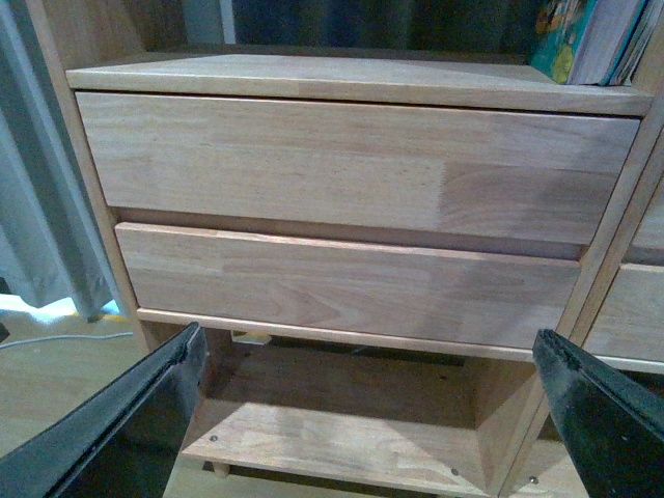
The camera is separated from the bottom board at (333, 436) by 31.3 inches.
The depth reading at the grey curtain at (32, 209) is 41.5 inches.
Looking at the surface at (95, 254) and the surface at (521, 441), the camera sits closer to the surface at (521, 441).
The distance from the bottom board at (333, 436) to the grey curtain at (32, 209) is 36.9 inches.
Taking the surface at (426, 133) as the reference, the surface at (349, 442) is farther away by 15.5 inches.
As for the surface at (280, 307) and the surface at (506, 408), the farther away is the surface at (506, 408).
